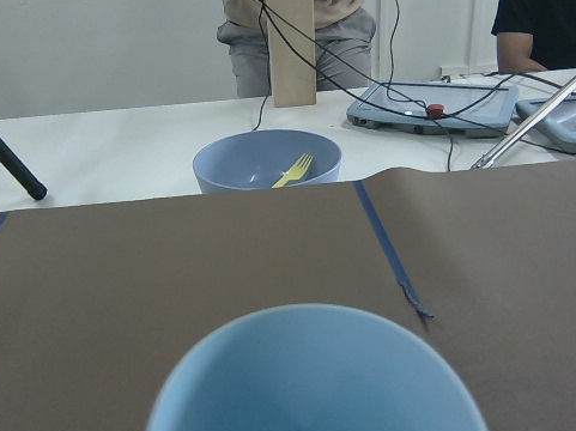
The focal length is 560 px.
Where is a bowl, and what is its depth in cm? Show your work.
Pixel: (243, 162)
Endpoints: (193, 165), (340, 152)
Apparent span = sqrt((340 - 193)**2 + (165 - 152)**2) = 148 px
Actual span ~ 19.6 cm
Distance = focal length * actual span / apparent span = 560 * 19.6 / 148 = 74.2 cm
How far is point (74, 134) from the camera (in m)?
1.136
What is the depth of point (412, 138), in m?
0.995
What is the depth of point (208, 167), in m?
0.755
